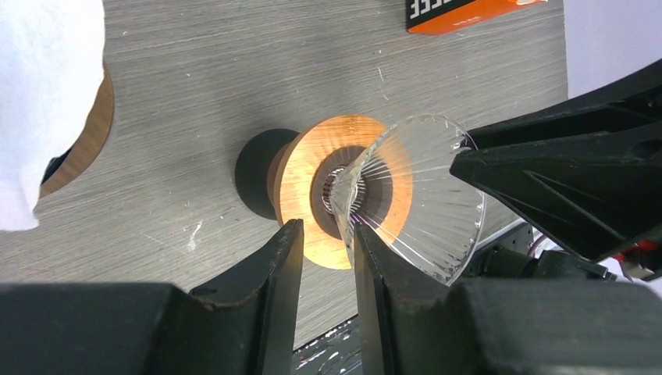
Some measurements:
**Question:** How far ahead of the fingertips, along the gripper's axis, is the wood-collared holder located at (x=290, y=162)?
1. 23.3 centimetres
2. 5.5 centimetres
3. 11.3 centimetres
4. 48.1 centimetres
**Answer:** 2

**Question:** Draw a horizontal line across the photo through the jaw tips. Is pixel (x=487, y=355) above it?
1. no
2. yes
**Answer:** 1

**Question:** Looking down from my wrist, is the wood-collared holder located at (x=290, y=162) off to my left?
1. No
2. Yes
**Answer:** 2

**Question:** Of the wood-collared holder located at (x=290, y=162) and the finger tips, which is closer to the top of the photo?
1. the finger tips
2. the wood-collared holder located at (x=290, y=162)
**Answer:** 2

